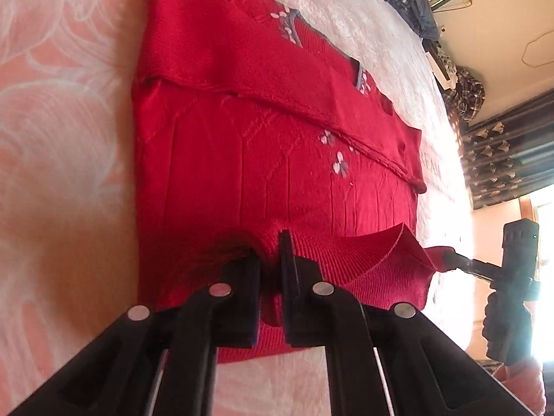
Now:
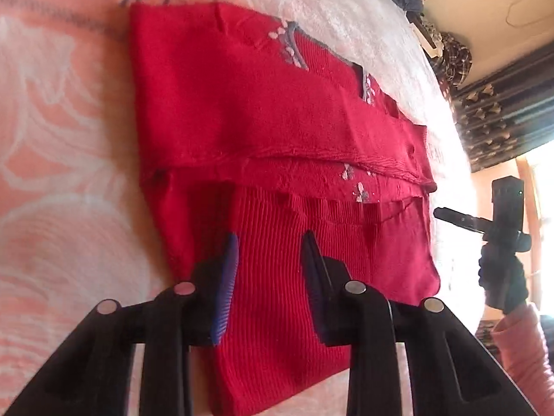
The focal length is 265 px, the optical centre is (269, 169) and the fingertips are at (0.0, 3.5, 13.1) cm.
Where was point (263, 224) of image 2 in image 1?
[233, 149]
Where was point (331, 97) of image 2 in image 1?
[320, 72]
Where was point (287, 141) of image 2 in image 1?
[268, 90]
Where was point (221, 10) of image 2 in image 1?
out of view
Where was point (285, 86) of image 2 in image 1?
[276, 51]
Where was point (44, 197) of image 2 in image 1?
[53, 79]
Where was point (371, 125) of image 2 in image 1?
[359, 108]
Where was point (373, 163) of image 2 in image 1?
[355, 137]
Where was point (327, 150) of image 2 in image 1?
[307, 107]
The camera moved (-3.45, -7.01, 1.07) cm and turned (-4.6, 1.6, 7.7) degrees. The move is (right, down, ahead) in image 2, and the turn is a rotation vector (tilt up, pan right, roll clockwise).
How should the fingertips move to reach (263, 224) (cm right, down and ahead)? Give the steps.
Same point in image 1: (233, 149)
Lens distortion: small
Without the rotation = (233, 149) rotated by (4.6, -1.6, -7.7) degrees = (221, 133)
Shift in y = 133 - 224 = -91 px
Pixels from centre = 133 - 169 = -36 px
Depth = (focal length * move down - pixels from centre * move ahead) / shift = (265 * (-7.01) - (-36) * 1.07) / (-91) = (-1857.65 - (-38.52)) / (-91) = -1819.13 / (-91) = 20.0 cm
Right of the camera = (x - centre x) * depth / focal length = (263 - 269) * 20.0 / 265 = -0.5 cm
Down from the camera = (y - centre y) * depth / focal length = (224 - 169) * 20.0 / 265 = 4.2 cm
Offset = (right, down, depth) - fingertips = (-0.5, 4.2, 20.0) - (0.0, 3.5, 13.1) = (-0.5, 0.7, 6.9) cm
If I closed now, would that point be between the fingertips? no
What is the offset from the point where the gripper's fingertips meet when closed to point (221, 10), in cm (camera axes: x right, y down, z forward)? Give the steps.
Same point in image 1: out of view, so can't triangulate
Estimated depth ~ 23.0 cm
Right of the camera ~ -4.8 cm
Down from the camera ~ -16.1 cm
Offset = (right, down, depth) - fingertips = (-4.8, -16.1, 23.0) - (0.0, 3.5, 13.1) = (-4.8, -19.6, 9.9) cm
If I closed now, would that point be between the fingertips? no
